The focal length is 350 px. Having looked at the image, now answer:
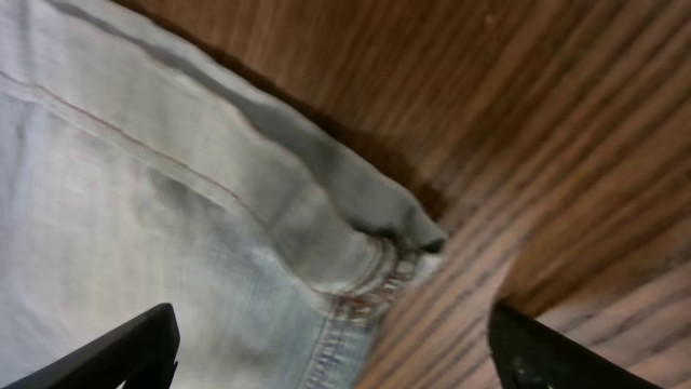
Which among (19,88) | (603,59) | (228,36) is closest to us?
(603,59)

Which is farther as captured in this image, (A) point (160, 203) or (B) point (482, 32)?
(A) point (160, 203)

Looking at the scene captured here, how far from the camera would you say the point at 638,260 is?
0.07 m

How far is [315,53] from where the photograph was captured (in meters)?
0.08

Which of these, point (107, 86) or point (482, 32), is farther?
point (107, 86)

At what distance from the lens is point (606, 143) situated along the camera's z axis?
6.7cm

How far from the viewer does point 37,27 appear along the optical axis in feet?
0.32

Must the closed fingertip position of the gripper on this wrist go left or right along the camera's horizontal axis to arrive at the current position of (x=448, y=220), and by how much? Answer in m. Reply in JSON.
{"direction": "right", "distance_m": 0.027}

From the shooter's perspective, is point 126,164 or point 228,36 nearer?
point 228,36

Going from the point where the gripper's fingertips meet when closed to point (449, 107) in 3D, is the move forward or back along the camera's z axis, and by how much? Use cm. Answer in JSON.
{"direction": "back", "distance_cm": 2.1}

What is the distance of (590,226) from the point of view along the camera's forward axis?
0.247ft

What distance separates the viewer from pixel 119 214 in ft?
0.40

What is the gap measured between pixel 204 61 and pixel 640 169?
0.10m

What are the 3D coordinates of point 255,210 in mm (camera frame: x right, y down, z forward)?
(-25, 5, 99)

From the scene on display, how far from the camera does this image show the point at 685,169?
64mm

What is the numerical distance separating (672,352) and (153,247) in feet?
0.50

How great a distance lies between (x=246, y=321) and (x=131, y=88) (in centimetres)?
8.6

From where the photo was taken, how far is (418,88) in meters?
0.07

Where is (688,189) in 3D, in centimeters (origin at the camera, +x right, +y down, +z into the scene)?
(6.5, -0.1, 6.6)

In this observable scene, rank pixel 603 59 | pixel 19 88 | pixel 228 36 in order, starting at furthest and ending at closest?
1. pixel 19 88
2. pixel 228 36
3. pixel 603 59

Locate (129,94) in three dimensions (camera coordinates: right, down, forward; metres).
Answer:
(-0.060, -0.028, 0.097)

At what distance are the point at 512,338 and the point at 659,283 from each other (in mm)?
33

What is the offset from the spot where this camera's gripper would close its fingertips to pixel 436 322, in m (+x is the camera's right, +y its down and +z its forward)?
(0.029, 0.004, 0.010)

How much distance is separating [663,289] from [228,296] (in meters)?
0.12

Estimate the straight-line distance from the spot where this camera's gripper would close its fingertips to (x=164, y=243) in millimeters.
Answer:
69

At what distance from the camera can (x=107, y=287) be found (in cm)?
14.6

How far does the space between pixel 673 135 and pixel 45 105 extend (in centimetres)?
15.9
